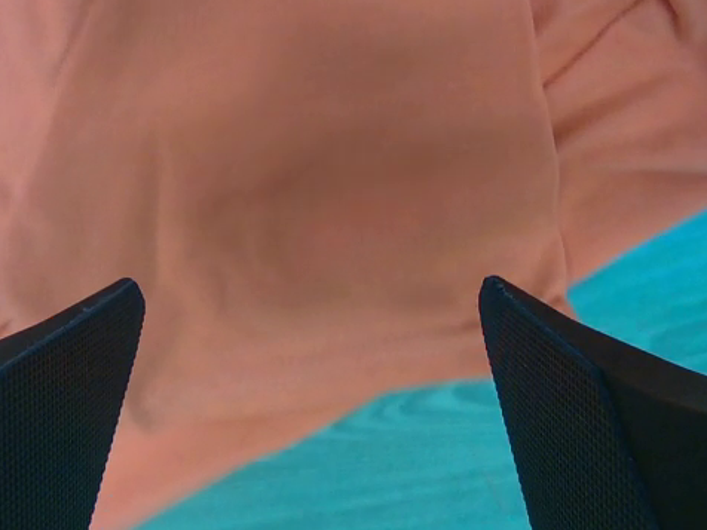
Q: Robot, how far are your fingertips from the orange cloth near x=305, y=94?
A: 2.2 inches
